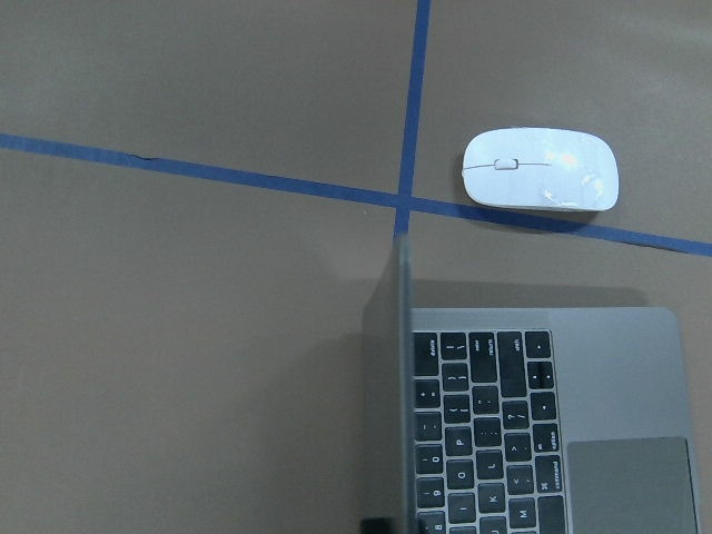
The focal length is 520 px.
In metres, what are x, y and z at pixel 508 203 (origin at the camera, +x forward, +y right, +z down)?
(0.352, 0.104, -0.045)

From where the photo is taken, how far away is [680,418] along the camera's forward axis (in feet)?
1.053

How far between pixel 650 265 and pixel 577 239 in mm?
56

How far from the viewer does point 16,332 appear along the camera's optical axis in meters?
0.323

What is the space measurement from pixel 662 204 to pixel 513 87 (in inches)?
5.55

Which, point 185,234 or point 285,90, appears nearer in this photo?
point 185,234

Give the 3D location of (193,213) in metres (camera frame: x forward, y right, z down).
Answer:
(0.350, -0.110, -0.038)

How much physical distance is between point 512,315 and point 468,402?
0.060 meters

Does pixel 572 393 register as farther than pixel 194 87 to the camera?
No

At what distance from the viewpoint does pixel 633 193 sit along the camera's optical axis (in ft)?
1.254

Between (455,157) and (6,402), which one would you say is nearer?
(6,402)

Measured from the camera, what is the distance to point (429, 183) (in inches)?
14.62

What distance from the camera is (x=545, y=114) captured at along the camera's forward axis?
39.0 centimetres

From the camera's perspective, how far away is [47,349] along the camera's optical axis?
323 mm

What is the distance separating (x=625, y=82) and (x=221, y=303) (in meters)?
0.349

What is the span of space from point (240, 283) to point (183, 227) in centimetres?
5.5

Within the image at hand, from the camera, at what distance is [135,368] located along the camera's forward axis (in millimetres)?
326

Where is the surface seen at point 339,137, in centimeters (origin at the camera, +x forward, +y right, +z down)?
(37.3, -1.2, -9.5)

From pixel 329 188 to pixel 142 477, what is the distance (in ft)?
0.723

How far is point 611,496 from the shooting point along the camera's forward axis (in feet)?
0.989

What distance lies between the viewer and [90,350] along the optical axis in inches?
12.81
